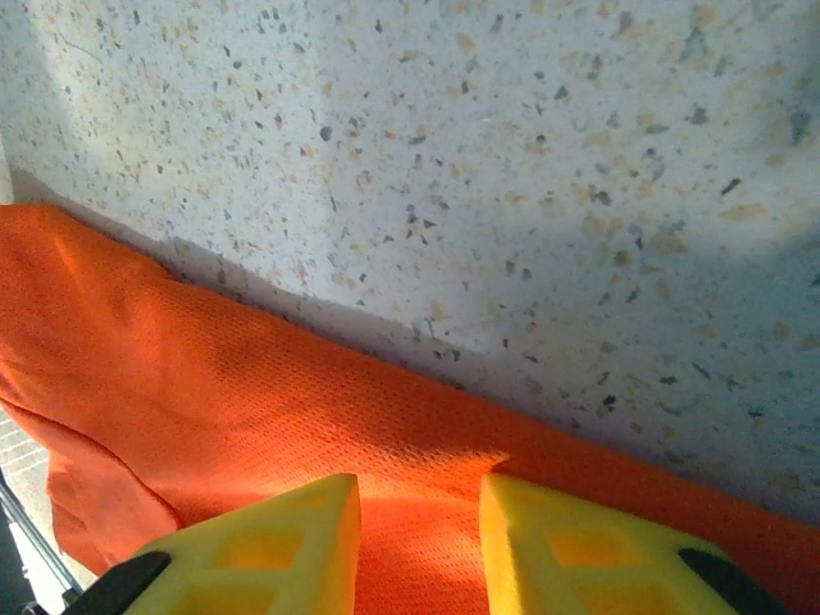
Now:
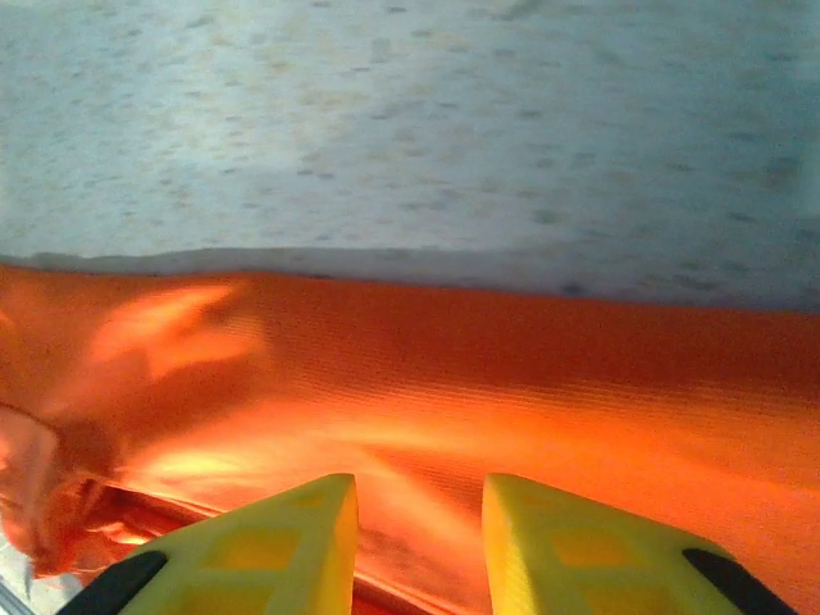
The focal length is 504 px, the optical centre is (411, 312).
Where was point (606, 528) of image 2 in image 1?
on the gripper
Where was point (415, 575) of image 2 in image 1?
out of view
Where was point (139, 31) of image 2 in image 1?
out of view
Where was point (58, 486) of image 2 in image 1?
hidden
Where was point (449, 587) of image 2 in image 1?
out of view
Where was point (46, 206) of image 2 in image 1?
[198, 145]
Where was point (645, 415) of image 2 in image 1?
out of view
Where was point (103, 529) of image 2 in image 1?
out of view
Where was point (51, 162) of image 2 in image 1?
[234, 65]
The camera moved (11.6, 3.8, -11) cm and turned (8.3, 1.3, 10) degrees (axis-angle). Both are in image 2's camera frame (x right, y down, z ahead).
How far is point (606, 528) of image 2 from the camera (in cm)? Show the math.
Match in image 1: it moves with the camera, so can't triangulate
Depth by eye: about 7.0 cm
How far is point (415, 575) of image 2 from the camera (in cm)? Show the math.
Match in image 1: out of view, so can't triangulate
Depth by eye: about 16.5 cm
